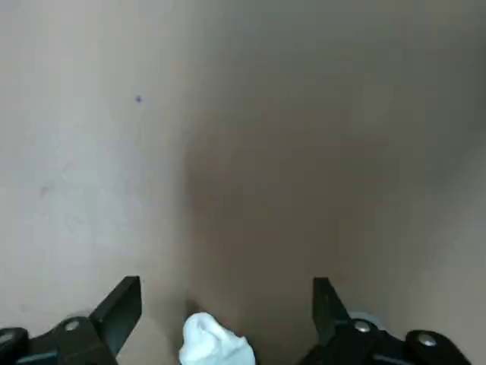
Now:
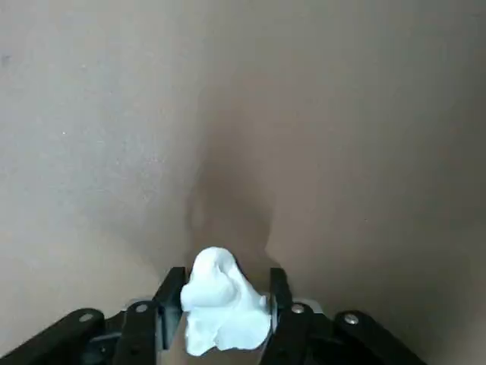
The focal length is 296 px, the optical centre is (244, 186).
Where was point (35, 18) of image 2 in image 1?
[68, 160]
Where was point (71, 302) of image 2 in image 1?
out of view
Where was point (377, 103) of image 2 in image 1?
[305, 205]
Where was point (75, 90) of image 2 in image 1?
[94, 206]
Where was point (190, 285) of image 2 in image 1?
[185, 348]
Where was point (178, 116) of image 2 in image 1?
[171, 220]
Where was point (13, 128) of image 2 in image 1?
[42, 234]
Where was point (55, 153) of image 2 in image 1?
[75, 250]
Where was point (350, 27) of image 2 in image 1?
[282, 161]
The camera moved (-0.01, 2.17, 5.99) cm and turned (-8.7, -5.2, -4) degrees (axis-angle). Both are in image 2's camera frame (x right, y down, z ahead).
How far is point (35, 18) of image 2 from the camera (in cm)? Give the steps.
In image 1: (68, 160)
Lens distortion: small
Without the rotation = (68, 160) rotated by (8.7, 5.2, 4) degrees = (102, 105)
Parallax in y = 105 − 18 = 87 px
Pixels from centre = 105 − 186 = -81 px
Depth = (focal length × move down − pixels from centre × move ahead) / parallax = (296 × 2.17 − (-81) × 5.99) / 87 = (642.32 − (-485.19)) / 87 = 1127.51 / 87 = 13.0 cm
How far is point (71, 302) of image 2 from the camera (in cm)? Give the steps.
In image 1: out of view, so can't triangulate
Estimated depth ≈ 18.0 cm
